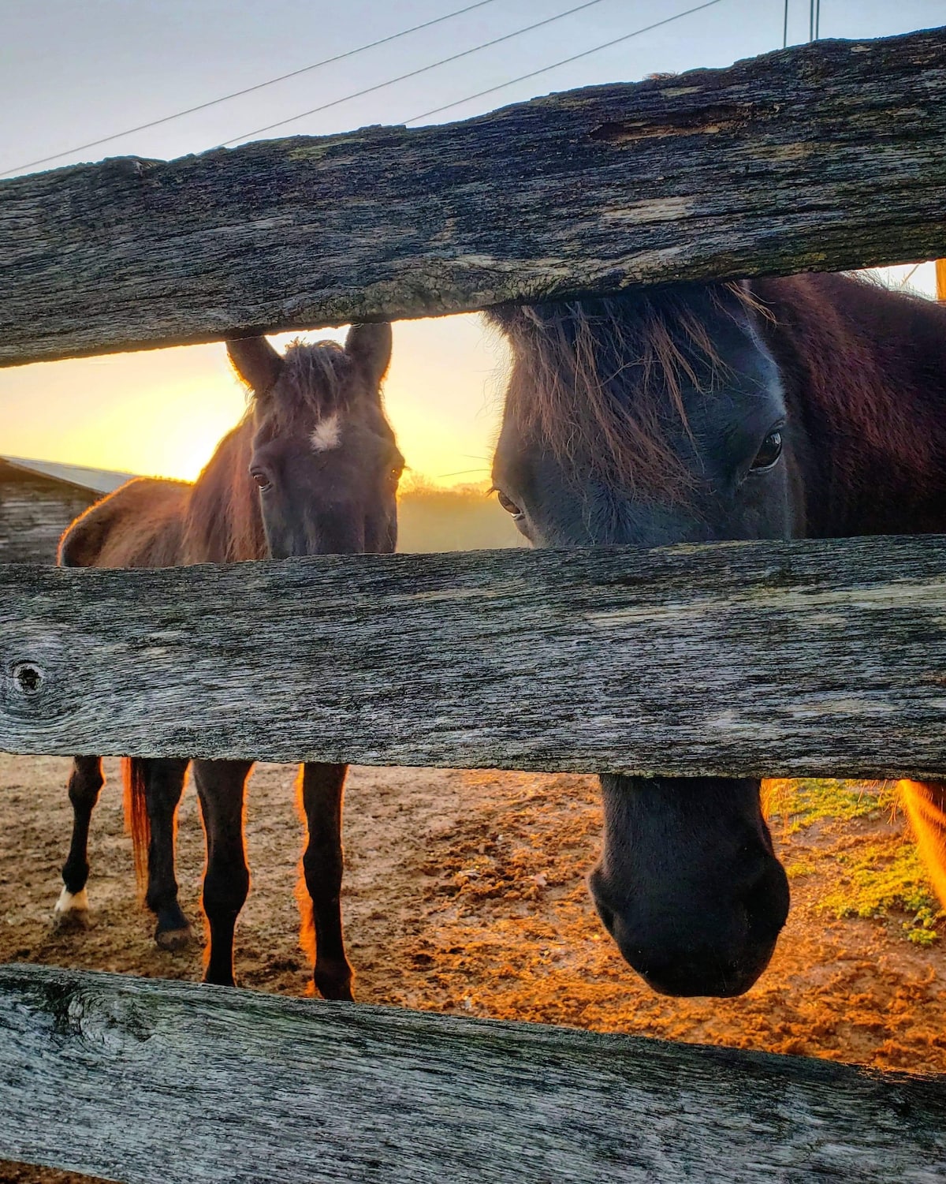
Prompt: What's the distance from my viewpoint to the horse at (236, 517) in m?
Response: 2.15m

